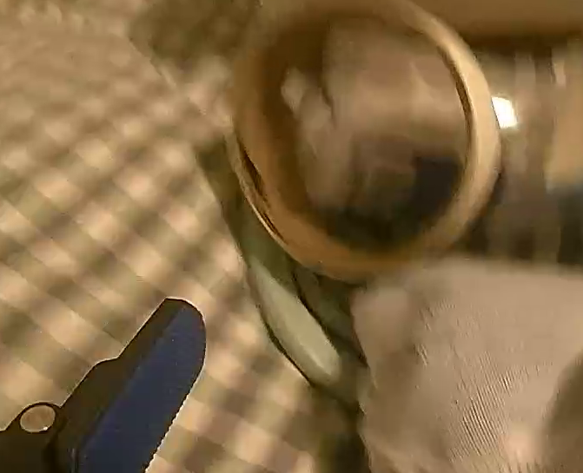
Input: Guess how far the surface at (295,101) is from the lens. No need to be exact.
Output: 183 millimeters.
Input: i need the depth for the surface at (175,85)
No need to be exact.
Output: 238 millimeters.
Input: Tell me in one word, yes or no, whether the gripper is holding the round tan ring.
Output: No
Input: How far into the scene is the surface at (534,82), counting from the camera? No need to be exact.
Output: 223 millimeters.
Input: whether the spot at (513,437) is farther from the viewer than the tape roll at (362,148)
Yes or no?
Output: No.
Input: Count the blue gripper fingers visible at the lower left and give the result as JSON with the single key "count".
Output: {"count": 1}
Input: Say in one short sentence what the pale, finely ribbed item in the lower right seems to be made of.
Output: It seems to be made of knitted fabric.
